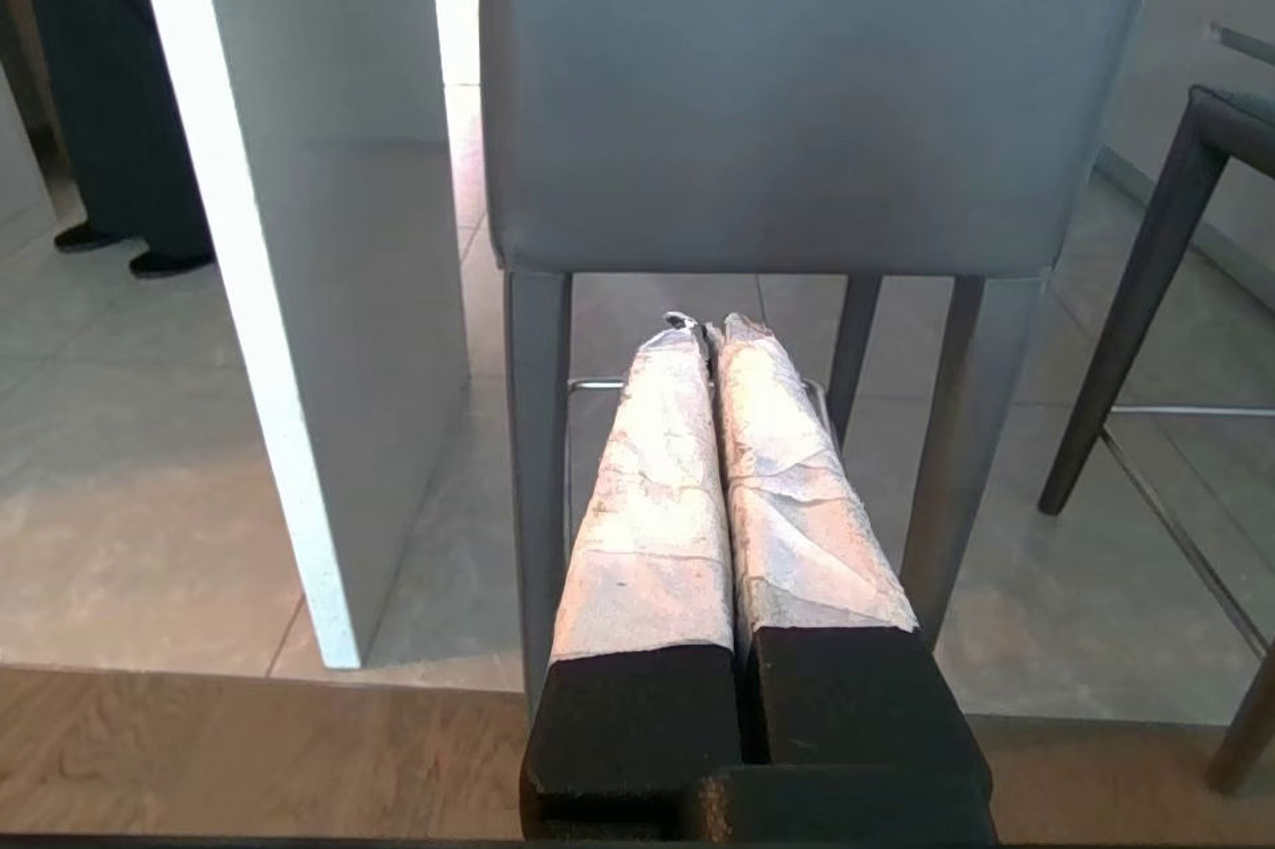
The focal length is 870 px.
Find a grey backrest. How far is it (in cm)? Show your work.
Position in the image: (795, 88)
Edge pixels: (483, 93), (1108, 93)
Size in the image = 1108 − 483 = 625 px
Physical size ≈ 36.9 cm
Depth = focal length × physical size ÷ size in the image = 870 × 36.9 ÷ 625 = 51.4 cm
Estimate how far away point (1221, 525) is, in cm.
118.6
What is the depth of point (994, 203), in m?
0.548
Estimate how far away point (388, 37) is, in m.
0.909
